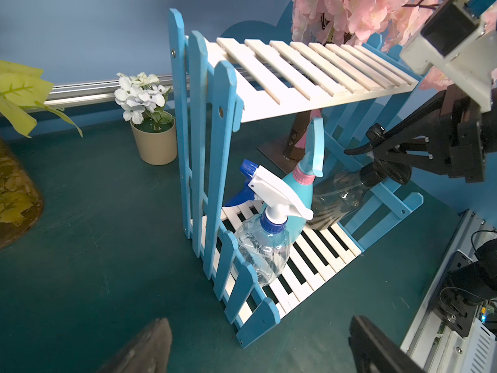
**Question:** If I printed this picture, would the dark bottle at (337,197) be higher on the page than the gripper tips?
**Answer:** yes

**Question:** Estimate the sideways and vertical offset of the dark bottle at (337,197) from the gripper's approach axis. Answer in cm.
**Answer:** right by 13.0cm / down by 7.9cm

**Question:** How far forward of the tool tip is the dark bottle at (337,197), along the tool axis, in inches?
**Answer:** 10.0in

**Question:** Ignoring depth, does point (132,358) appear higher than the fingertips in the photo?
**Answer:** no

